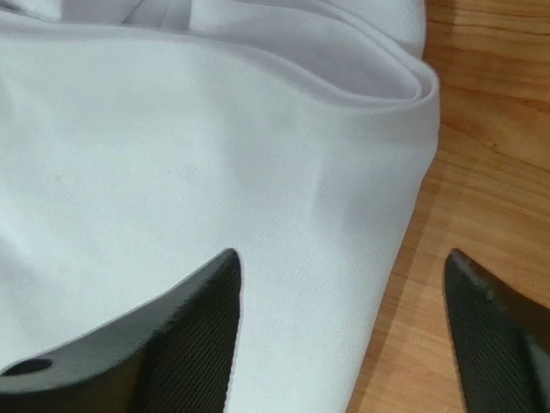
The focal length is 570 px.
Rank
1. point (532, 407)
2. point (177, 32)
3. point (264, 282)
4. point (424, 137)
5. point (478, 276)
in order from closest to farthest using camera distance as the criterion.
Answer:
point (532, 407) → point (478, 276) → point (424, 137) → point (177, 32) → point (264, 282)

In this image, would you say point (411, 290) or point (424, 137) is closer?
point (424, 137)

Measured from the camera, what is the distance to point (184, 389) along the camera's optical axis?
0.099 metres

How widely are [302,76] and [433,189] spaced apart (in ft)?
0.178

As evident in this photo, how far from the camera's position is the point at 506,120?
157 millimetres

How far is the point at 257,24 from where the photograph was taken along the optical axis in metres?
0.176

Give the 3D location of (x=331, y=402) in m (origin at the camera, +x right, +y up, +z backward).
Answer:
(0.023, -0.076, -0.219)

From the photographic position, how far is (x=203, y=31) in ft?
0.606

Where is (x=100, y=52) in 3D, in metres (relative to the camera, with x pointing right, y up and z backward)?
(-0.060, 0.054, -0.204)

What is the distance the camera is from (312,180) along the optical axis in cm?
18.8

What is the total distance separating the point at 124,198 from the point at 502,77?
14.5 centimetres

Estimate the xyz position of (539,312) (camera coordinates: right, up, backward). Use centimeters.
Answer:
(4.6, -1.9, -9.3)

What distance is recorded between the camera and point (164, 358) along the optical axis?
0.296ft

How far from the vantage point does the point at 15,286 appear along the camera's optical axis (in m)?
0.271

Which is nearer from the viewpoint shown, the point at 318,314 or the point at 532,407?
the point at 532,407

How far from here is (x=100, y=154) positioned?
0.728 feet

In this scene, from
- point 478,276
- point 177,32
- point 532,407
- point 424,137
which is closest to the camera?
point 532,407

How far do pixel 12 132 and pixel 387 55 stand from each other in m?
0.157

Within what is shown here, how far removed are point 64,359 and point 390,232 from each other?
12.0 centimetres

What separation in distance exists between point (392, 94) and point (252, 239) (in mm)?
76

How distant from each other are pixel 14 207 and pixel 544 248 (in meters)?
0.210

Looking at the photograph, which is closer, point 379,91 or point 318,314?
point 379,91

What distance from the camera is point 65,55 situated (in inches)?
8.29
